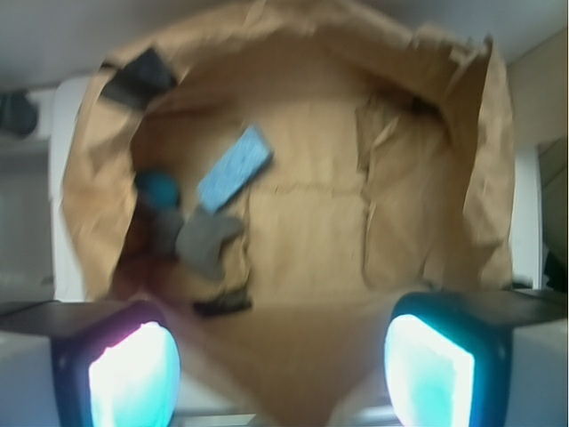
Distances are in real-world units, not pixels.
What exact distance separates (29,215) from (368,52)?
1.185ft

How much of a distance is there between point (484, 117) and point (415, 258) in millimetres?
136

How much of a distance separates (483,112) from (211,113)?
19.2 centimetres

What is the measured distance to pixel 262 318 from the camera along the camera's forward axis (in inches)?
9.19

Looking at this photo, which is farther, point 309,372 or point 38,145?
point 38,145

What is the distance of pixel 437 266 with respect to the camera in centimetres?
24.6

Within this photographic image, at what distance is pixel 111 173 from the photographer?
0.482 ft

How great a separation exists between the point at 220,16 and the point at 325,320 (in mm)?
217

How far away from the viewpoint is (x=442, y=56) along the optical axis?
15.4 centimetres

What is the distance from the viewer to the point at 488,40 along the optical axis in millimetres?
138

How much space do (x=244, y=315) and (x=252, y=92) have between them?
18.2cm

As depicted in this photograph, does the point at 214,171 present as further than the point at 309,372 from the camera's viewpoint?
Yes

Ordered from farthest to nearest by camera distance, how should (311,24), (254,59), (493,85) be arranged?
(254,59), (311,24), (493,85)

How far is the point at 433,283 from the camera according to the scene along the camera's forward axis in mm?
245

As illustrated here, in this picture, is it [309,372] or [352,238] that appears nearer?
[309,372]

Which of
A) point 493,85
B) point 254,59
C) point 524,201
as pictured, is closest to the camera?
point 493,85

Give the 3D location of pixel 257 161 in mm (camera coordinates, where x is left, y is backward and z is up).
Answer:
(10, -220, 42)

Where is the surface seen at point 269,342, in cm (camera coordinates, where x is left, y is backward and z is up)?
(0.0, -19.7, -8.5)

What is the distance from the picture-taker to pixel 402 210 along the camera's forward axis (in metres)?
0.251

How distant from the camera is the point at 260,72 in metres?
0.229

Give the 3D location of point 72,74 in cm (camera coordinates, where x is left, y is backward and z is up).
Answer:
(17.5, -24.4, 12.7)

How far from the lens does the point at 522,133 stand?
0.236 metres

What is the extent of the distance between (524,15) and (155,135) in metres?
0.292
